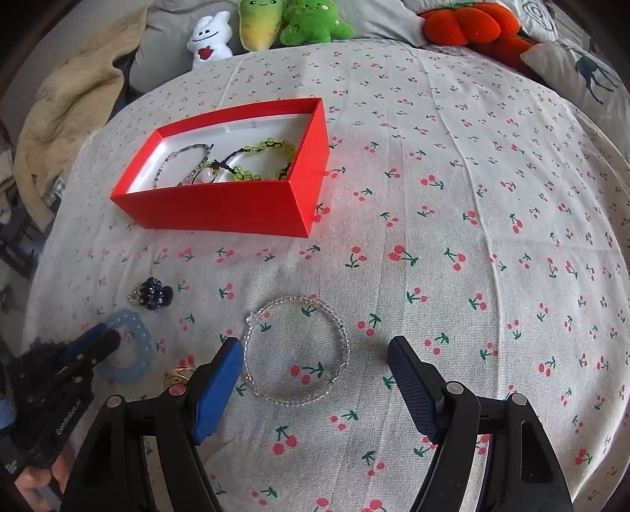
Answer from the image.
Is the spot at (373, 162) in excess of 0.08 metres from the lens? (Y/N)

Y

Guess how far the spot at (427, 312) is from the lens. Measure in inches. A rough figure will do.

5 inches

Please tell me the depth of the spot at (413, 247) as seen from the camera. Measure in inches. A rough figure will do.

6 inches

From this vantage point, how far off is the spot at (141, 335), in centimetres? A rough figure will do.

15 centimetres

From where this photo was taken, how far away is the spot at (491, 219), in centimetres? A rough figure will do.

14 centimetres

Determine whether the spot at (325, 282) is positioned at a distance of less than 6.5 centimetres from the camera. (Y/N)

N

